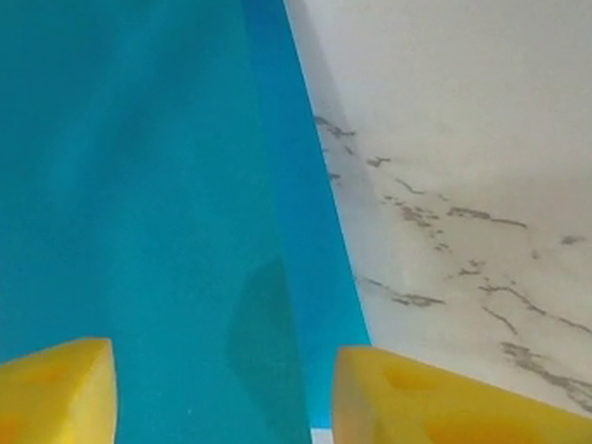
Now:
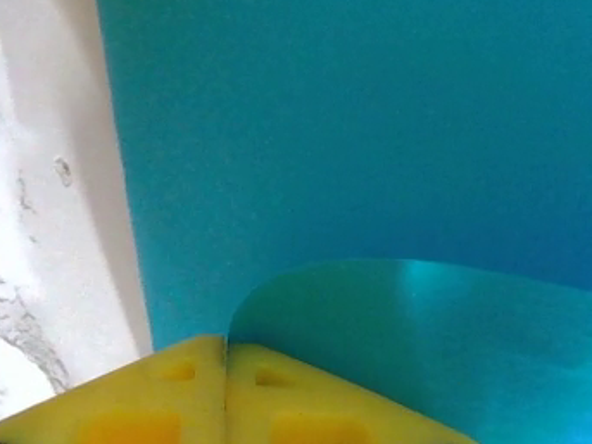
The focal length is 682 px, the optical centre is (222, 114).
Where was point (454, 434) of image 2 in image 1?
on the gripper
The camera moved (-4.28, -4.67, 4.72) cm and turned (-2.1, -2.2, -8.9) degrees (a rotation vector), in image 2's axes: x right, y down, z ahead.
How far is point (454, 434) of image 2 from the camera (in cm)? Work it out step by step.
Match in image 1: it moves with the camera, so can't triangulate
Estimated depth ≈ 6.7 cm
